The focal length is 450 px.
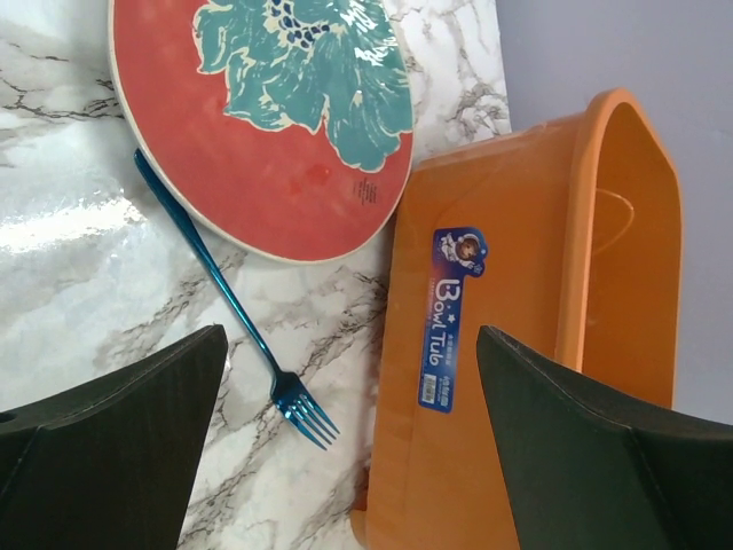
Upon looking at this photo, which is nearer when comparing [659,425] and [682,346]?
[659,425]

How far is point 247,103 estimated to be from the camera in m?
0.262

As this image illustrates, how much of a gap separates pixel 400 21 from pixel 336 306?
248 mm

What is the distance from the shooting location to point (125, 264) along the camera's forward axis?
8.90 inches

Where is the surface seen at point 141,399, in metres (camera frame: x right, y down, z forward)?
(-0.050, 0.026, 0.097)

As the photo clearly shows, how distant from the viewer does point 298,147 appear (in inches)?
11.39

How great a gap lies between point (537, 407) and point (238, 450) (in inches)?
9.00

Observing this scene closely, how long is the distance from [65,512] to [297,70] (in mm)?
274

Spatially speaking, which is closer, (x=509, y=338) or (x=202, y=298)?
(x=509, y=338)

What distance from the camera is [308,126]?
295mm

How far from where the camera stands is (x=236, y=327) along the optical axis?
0.897ft

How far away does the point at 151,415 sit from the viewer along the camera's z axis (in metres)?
0.101

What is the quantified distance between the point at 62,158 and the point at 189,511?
0.652 feet

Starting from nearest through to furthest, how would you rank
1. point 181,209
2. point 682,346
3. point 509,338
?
point 509,338 < point 181,209 < point 682,346

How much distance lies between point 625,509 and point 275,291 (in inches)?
9.85

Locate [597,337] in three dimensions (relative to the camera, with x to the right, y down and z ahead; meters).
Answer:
(0.243, 0.061, 0.475)

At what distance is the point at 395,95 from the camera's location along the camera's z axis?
0.340 metres

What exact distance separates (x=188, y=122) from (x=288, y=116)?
69 mm

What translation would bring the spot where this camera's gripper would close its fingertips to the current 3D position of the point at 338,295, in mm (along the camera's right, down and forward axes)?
(-17, -8, 184)

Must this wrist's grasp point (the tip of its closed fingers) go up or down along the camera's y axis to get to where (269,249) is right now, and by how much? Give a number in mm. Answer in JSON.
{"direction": "up", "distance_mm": 37}

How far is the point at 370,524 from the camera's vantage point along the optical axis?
32.8 cm

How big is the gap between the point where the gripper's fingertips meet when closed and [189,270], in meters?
0.141

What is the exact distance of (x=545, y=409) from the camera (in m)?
0.093

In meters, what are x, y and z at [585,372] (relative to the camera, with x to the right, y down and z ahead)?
(0.232, 0.099, 0.479)

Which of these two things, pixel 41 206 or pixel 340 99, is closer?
pixel 41 206

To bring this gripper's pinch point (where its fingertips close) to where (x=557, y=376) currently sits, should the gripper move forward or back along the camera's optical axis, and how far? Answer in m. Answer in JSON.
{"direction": "back", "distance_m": 0.051}

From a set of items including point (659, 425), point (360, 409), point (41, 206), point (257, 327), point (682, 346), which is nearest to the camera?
point (659, 425)
